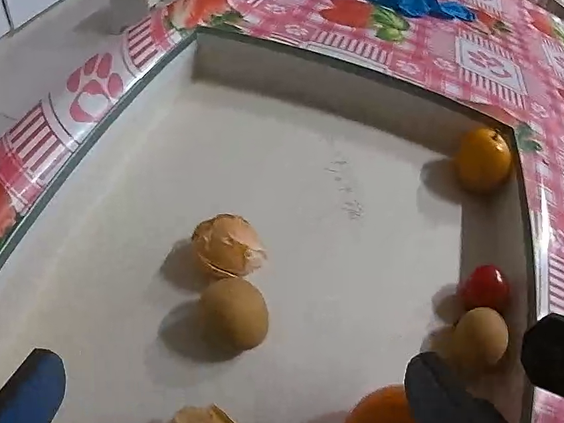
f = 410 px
The brown round fruit seen at [234, 309] is roughly 0.03 meters across.
In this photo, of the orange seen at [485, 156] and the brown round fruit seen at [234, 309], the more distant one is the orange.
The shallow white tray lies at roughly 0.22 meters from the camera.
